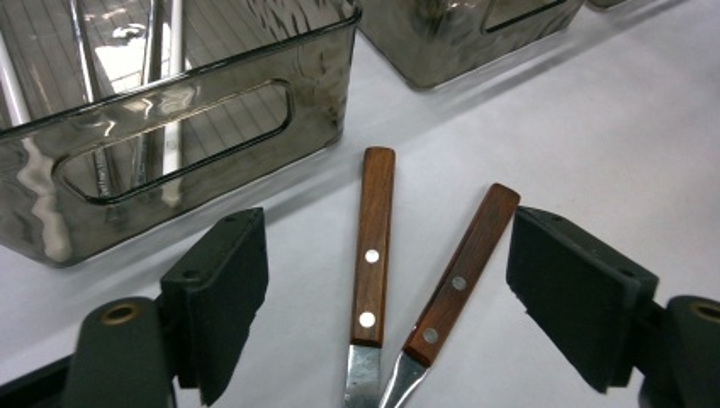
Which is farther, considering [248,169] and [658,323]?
[248,169]

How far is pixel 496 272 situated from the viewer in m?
0.18

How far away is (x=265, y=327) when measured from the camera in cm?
15.4

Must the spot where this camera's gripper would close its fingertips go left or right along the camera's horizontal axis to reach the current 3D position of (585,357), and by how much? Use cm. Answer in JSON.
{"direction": "right", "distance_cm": 3.7}

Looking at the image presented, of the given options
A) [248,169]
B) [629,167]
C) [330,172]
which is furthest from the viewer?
[629,167]

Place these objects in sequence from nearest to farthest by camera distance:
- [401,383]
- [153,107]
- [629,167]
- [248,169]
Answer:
[153,107], [401,383], [248,169], [629,167]

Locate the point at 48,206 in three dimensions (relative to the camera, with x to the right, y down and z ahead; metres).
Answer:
(-0.106, 0.001, 0.124)

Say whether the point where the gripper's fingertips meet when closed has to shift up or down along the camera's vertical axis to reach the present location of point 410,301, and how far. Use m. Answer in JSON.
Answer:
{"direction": "down", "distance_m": 0.036}

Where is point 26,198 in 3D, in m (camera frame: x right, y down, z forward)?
(-0.107, -0.002, 0.117)

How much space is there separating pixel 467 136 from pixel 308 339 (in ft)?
0.46

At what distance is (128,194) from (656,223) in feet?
0.84

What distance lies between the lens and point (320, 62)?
0.14 metres

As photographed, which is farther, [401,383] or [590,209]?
[590,209]

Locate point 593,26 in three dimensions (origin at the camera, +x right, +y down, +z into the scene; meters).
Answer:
(0.177, -0.135, 0.277)

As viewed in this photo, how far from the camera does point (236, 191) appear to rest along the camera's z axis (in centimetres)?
18.2

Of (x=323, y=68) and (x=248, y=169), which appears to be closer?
(x=323, y=68)

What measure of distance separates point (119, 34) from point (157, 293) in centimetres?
16.7

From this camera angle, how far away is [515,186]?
200 mm

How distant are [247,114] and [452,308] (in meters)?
0.14

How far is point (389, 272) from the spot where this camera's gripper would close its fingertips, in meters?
0.06

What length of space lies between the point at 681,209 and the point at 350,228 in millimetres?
186

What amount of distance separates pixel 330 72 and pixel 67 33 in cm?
18.4

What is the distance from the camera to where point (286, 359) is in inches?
5.86

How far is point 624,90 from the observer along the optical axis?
24.6 centimetres

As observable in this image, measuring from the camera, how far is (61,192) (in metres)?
0.12

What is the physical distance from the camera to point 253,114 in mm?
201

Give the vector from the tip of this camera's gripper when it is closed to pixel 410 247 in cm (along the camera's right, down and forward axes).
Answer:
(1.5, 1.3, 6.4)
